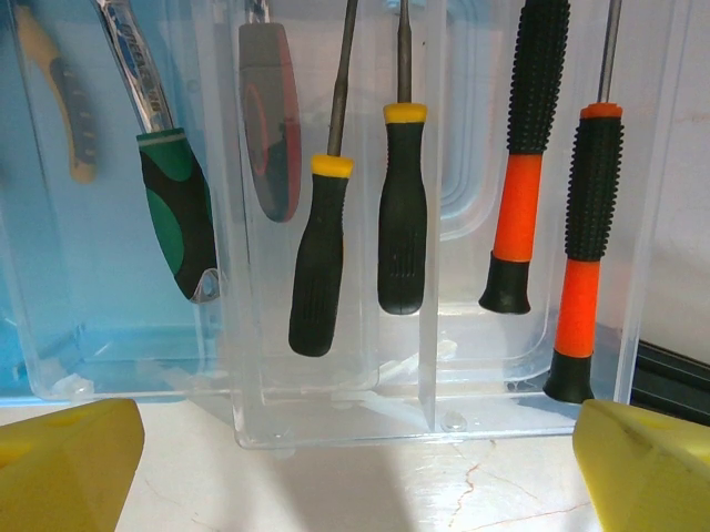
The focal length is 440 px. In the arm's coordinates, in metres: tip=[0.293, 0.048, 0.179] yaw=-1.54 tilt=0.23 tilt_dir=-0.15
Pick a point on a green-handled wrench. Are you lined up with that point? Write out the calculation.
Green-handled wrench: at (175, 185)
Going straight down, the gripper lands at: (345, 256)
Error right in the image: about -0.062 m
Error up in the image: about 0.046 m
Image right, in the arm's axes = (cos(yaw), sin(yaw)) = (cos(-1.54), sin(-1.54)) = (0.031, -1.000)
Image up, in the arm's axes = (-sin(yaw), cos(yaw)) = (1.000, 0.031)
Move = error right * image right + error up * image up = -0.062 * (0.031, -1.000) + 0.046 * (1.000, 0.031) = (0.044, 0.063) m
Target = tip + move = (0.293, 0.048) + (0.044, 0.063) = (0.337, 0.111) m
Length of the move = sqrt(0.044^2 + 0.063^2) = 0.077 m
Lined up (within 0.02 m)? 0.077 >= 0.02, so no
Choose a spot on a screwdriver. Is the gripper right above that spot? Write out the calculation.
Screwdriver: at (600, 132)
Going straight down, the gripper lands at: (345, 256)
Error right in the image: about 0.072 m
Error up in the image: about 0.064 m
Image right, in the arm's axes = (cos(yaw), sin(yaw)) = (cos(-1.54), sin(-1.54)) = (0.031, -1.000)
Image up, in the arm's axes = (-sin(yaw), cos(yaw)) = (1.000, 0.031)
Move = error right * image right + error up * image up = 0.072 * (0.031, -1.000) + 0.064 * (1.000, 0.031) = (0.066, -0.070) m
Target = tip + move = (0.293, 0.048) + (0.066, -0.070) = (0.359, -0.022) m
Length of the move = sqrt(0.066^2 + (-0.070)^2) = 0.096 m
Lined up (within 0.02 m)? 0.096 >= 0.02, so no
